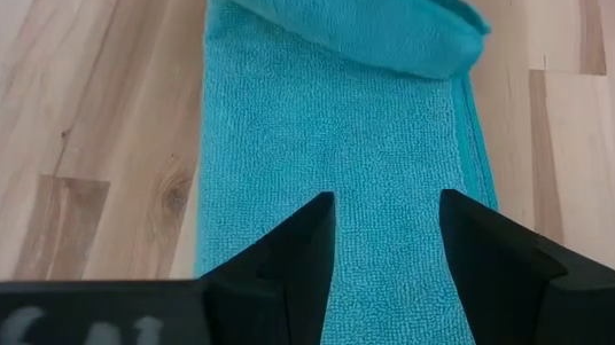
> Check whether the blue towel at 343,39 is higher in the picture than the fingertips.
Yes.
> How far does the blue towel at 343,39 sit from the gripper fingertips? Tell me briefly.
Close to 0.115 m.
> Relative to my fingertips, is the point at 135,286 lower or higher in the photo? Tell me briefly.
In the photo, the point at 135,286 appears lower than the fingertips.
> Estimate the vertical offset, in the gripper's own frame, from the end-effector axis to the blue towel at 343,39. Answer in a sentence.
Move 0.040 m up.
